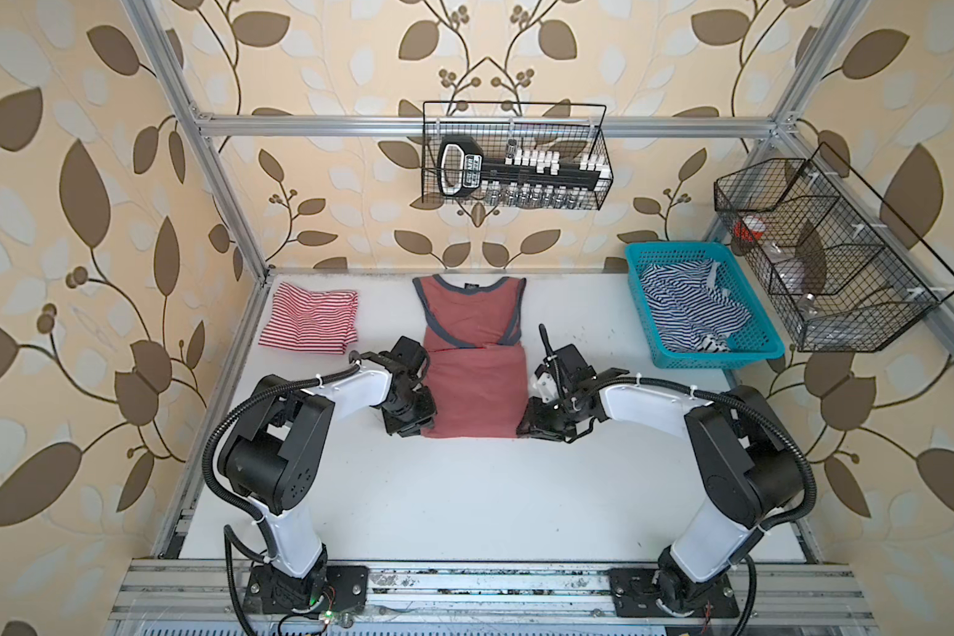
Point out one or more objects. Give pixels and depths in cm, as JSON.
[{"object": "red white striped tank top", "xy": [300, 319], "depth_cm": 111.2}, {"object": "navy white striped tank top", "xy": [691, 310], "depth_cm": 110.6}, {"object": "teal plastic basket", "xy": [697, 309], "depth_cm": 110.3}, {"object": "aluminium front rail", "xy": [400, 594], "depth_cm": 76.4}]
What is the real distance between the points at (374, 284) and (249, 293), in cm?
35.0
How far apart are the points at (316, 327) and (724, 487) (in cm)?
86.9
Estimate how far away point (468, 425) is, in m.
0.93
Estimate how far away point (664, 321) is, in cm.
108.8
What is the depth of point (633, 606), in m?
0.74
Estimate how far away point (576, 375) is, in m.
0.77
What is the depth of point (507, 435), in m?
0.93
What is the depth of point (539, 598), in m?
0.76
